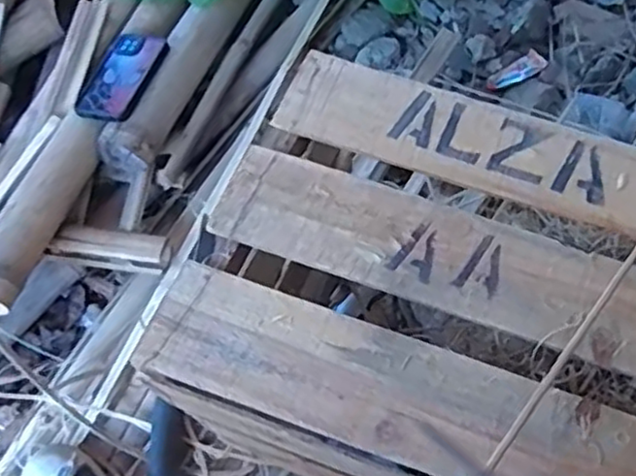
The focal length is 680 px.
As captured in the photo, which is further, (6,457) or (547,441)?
(6,457)

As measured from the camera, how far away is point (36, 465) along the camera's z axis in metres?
0.87

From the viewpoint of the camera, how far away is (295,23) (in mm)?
1228

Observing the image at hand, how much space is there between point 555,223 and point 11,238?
719 mm

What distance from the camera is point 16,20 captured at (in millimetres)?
1167

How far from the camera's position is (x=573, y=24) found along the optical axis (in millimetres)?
1225

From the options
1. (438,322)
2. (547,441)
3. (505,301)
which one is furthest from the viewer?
(438,322)

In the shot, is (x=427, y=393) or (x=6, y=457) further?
(x=6, y=457)

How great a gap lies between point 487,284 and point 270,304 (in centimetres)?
18.0

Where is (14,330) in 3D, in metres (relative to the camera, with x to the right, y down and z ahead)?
(-0.404, 0.125, 1.005)

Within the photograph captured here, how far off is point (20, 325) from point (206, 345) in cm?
55.0

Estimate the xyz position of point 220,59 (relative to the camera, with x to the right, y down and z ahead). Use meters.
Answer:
(-0.150, -0.292, 1.145)

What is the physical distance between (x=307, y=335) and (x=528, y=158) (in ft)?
0.84

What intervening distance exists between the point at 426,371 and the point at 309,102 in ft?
0.93

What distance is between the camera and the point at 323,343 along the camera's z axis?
0.55 metres

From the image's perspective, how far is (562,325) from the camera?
52.3 centimetres

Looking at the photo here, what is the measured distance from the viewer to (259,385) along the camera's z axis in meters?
0.55

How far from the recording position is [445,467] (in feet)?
1.62

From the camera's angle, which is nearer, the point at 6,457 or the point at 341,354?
the point at 341,354

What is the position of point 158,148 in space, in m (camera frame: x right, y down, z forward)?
(-0.224, -0.131, 1.039)

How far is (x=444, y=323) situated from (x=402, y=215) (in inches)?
13.17

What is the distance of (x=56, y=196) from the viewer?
965mm

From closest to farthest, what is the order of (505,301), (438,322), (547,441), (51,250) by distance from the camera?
1. (547,441)
2. (505,301)
3. (438,322)
4. (51,250)
